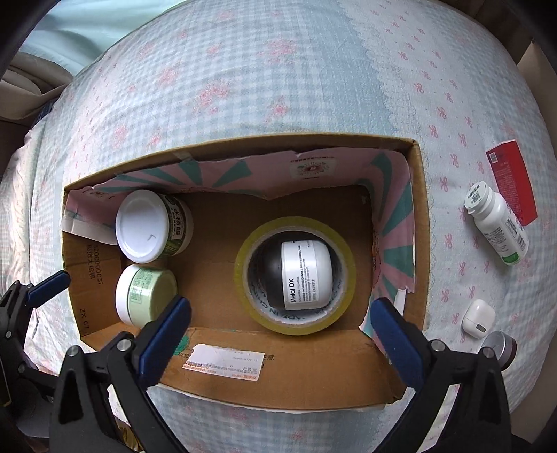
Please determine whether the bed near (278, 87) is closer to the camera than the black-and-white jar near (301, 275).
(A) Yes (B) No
B
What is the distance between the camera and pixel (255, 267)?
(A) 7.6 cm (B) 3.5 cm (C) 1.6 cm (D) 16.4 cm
D
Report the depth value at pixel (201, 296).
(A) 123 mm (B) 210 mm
B
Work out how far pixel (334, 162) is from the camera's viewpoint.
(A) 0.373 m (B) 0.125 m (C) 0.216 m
B
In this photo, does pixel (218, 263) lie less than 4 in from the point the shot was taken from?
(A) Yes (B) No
B
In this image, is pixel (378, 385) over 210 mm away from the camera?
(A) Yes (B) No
B
